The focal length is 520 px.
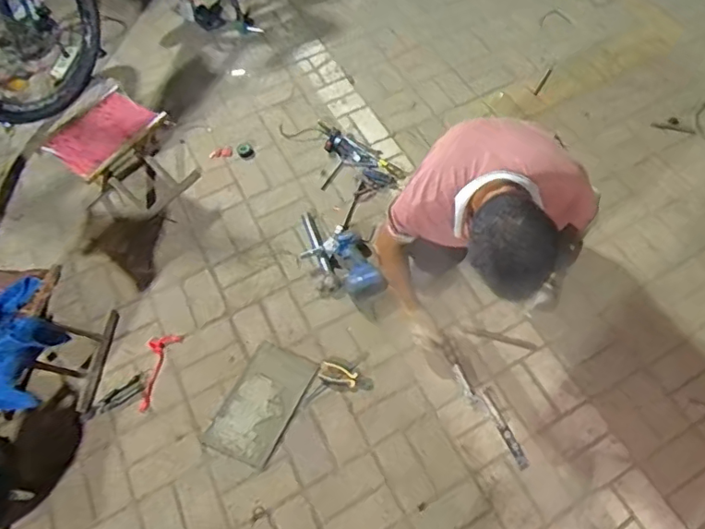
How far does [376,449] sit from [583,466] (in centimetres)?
54.3

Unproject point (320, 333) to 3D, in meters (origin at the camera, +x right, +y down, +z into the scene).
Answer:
(-0.087, 0.208, 1.598)

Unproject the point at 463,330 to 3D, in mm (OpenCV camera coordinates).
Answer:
(326, 194, 1490)

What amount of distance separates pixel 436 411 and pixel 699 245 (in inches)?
38.94

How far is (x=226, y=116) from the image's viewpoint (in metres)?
2.09

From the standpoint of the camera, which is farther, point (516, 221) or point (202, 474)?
point (202, 474)

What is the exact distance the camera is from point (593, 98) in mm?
1845

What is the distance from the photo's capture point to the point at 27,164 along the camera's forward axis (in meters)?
2.04

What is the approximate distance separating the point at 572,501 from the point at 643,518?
174mm

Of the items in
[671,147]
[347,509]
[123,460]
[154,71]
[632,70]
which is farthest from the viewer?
[154,71]

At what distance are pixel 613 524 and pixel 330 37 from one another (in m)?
2.08

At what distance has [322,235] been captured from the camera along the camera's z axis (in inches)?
68.26

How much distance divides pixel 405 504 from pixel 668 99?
1.75 m

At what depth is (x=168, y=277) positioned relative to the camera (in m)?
1.76

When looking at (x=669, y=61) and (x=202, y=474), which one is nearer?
(x=202, y=474)

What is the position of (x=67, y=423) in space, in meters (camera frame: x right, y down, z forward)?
(-0.772, 0.441, 1.585)

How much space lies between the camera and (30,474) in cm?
153.1

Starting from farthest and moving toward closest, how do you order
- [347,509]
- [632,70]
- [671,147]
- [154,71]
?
[154,71] → [632,70] → [671,147] → [347,509]

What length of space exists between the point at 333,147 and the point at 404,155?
0.843ft

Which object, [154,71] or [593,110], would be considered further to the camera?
[154,71]

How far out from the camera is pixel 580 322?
144.6 cm

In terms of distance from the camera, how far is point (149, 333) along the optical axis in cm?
166.5

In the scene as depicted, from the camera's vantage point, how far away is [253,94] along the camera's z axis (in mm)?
2157
